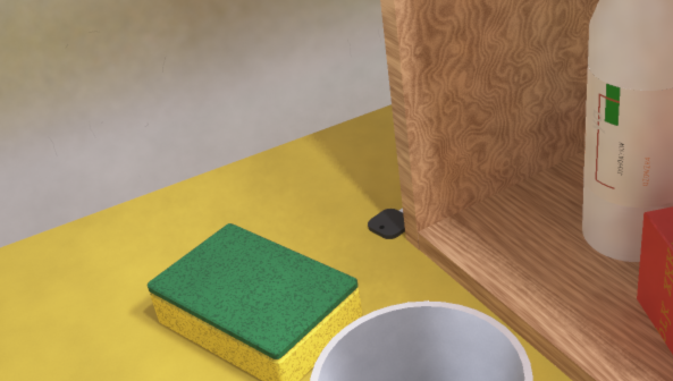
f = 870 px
> how far apart the point at (26, 62) and the sponge at pixel (255, 304)
Report lengths in mm.
328 mm
> What depth would a depth sensor at the camera report for the sponge at pixel (255, 304)? Report lengths in mm.
494 mm
> Tell me the distance from the viewpoint to the key at pixel (387, 223). Report lengths in mm.
585 mm
> Pick the nearer of the point at (26, 62) and the point at (486, 295).
the point at (486, 295)
> Tell me how far into the scene the point at (337, 311) sits, measured from the camera. Report lengths in mm.
492 mm
> Tell which is farther away: the point at (527, 65) or the point at (284, 343).
the point at (527, 65)
